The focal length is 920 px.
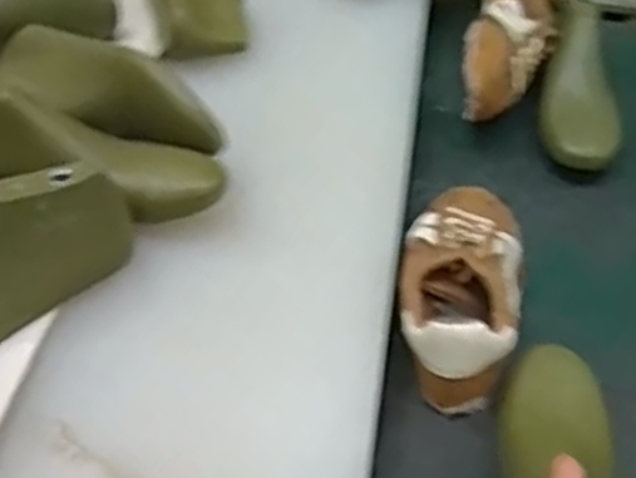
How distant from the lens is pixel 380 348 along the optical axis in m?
0.655

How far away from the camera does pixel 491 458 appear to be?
0.607 meters

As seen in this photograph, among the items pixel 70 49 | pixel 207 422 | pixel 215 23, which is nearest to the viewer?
pixel 207 422

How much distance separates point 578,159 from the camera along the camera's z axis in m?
0.821

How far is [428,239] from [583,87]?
28.2 cm

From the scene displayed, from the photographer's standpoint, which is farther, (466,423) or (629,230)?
(629,230)

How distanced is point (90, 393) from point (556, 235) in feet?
1.332

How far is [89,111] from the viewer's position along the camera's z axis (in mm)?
764

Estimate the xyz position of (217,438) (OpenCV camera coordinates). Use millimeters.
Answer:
(-64, 129, 592)

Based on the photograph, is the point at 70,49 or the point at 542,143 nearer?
the point at 70,49

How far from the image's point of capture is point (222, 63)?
0.872m

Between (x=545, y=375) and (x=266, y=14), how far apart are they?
0.498 metres

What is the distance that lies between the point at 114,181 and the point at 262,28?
0.329m

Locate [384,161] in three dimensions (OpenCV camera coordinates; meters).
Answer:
(0.058, -0.066, 0.801)

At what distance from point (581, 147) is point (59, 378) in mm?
494

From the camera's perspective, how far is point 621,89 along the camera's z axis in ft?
3.167

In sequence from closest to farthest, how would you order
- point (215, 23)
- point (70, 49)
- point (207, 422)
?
point (207, 422), point (70, 49), point (215, 23)

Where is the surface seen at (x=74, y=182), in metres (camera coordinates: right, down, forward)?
(-0.161, -0.036, 0.639)

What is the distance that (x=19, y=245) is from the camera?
0.622 meters

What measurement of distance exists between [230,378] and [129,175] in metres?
0.162

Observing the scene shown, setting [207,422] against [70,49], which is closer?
[207,422]

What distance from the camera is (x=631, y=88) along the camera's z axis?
966mm

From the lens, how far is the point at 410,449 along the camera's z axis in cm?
62.3
